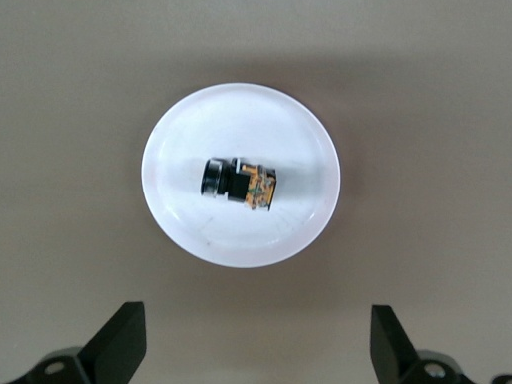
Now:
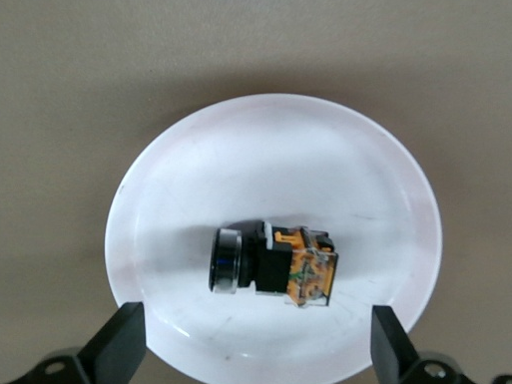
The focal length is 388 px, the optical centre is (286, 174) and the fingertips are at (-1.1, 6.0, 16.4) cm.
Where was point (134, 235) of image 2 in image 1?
[158, 160]
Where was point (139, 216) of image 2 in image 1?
[162, 148]
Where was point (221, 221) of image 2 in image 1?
[210, 156]
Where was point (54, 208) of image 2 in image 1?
[112, 139]
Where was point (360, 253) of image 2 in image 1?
[295, 185]
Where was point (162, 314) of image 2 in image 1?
[171, 211]
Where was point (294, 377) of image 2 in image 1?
[248, 258]
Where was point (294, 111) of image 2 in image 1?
[260, 94]
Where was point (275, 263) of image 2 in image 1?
[239, 181]
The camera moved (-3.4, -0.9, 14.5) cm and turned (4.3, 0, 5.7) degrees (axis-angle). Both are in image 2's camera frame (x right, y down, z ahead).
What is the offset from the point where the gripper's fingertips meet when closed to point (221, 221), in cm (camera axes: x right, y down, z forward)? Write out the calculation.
Same point in image 1: (210, 156)
Lens distortion: small
With the camera's turn undone = (210, 156) rotated by (-4.3, 0, -5.7) degrees = (210, 193)
Shift in y = 193 − 221 = -28 px
Pixels from centre = 193 − 174 = 19 px
Depth = (focal length × move down − pixels from centre × move ahead) ÷ shift = (388 × (-0.9) − 19 × 14.5) ÷ (-28) = (-349.2 − 275.5) ÷ (-28) = -624.7 ÷ (-28) = 22.3 cm
Right of the camera = (x − centre x) × depth ÷ focal length = (221 − 286) × 22.3 ÷ 388 = -3.7 cm
Down from the camera = (y − centre y) × depth ÷ focal length = (221 − 174) × 22.3 ÷ 388 = 2.7 cm
From the fingertips = (right, down, depth) − fingertips = (-3.7, 2.7, 22.3) − (-1.1, 6.0, 16.4) = (-2.6, -3.3, 5.9) cm
Between the fingers? no
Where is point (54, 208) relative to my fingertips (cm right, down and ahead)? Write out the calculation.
Same point in image 1: (112, 139)
Lens distortion: small
With the camera's turn undone = (112, 139) rotated by (-4.3, 0, -5.7) degrees = (111, 186)
Shift in x = 111 − 54 = 57 px
Pixels from centre = 111 − 286 = -175 px
Depth = (focal length × move right − pixels from centre × move ahead) ÷ shift = (388 × (-3.4) − (-175) × 14.5) ÷ 57 = (-1319.2 − (-2537.5)) ÷ 57 = 1218.3 ÷ 57 = 21.4 cm
Right of the camera ≈ -13.0 cm
Down from the camera ≈ 1.9 cm
From the fingertips = (right, down, depth) − fingertips = (-13.0, 1.9, 21.4) − (-1.1, 6.0, 16.4) = (-11.9, -4.1, 5.0) cm
Between the fingers? no
